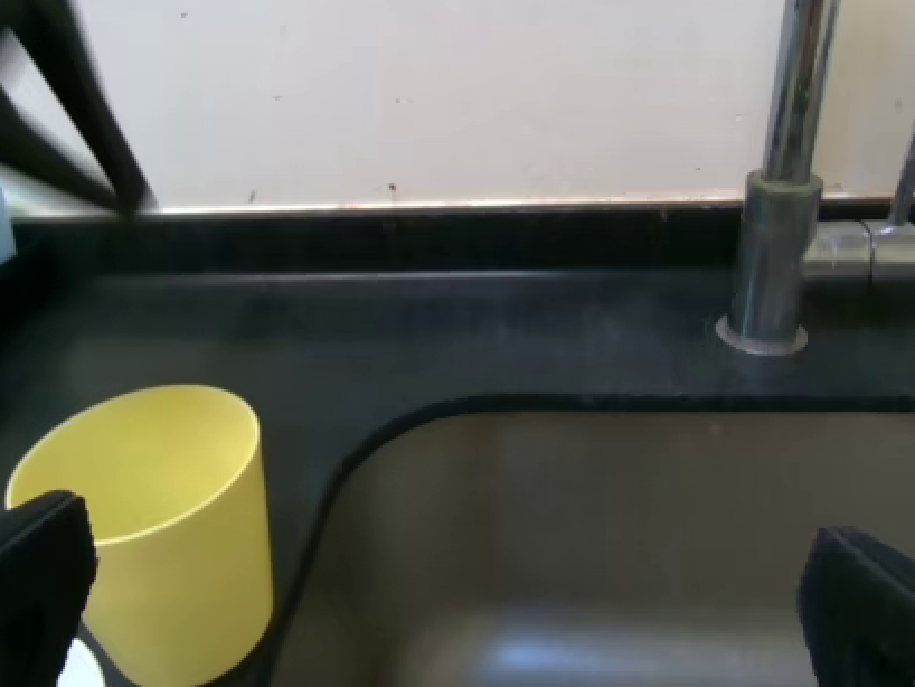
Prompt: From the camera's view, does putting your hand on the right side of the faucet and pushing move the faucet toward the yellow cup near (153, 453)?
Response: yes

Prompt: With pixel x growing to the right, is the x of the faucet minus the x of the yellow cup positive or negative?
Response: positive

